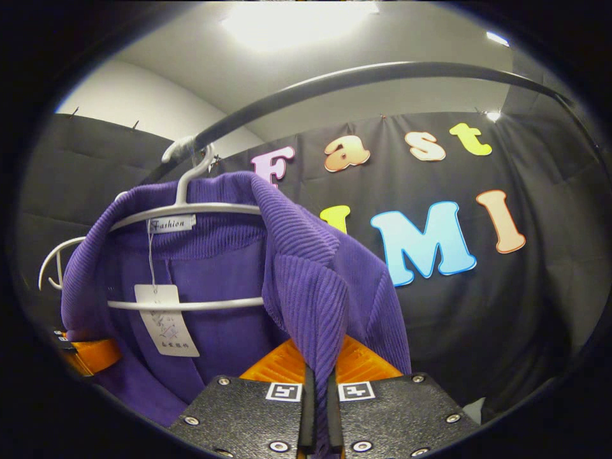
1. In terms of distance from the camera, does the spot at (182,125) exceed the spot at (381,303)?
Yes.
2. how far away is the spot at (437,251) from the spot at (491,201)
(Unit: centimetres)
36.1
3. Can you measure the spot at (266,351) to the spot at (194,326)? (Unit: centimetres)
7.5
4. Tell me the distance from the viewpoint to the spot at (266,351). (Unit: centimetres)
16.1
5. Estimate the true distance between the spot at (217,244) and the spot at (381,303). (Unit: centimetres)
16.5
